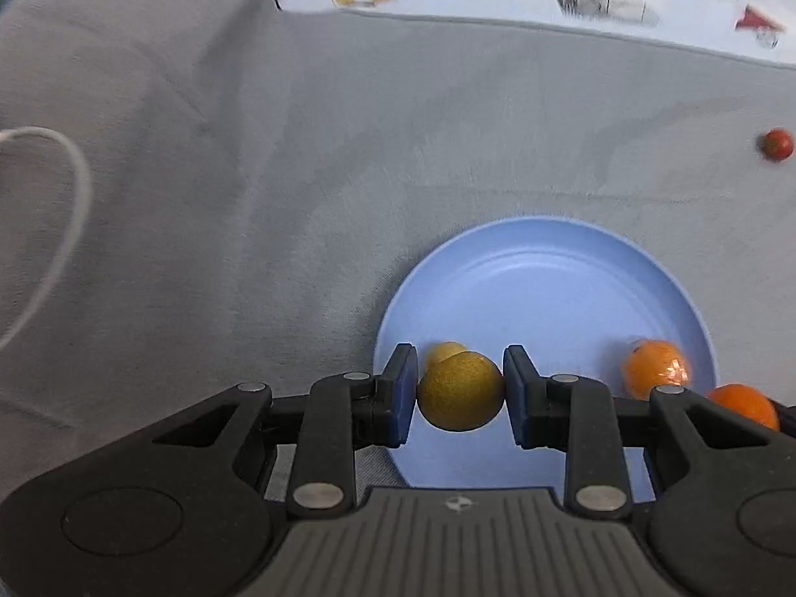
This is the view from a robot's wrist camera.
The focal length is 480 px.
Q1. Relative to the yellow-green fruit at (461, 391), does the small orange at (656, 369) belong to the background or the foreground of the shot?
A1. the background

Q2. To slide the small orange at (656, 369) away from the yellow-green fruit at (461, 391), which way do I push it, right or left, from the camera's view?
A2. right

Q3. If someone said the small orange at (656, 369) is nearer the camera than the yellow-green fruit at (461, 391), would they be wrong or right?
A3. wrong

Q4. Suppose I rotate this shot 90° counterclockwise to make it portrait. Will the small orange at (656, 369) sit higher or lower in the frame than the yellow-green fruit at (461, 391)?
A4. higher

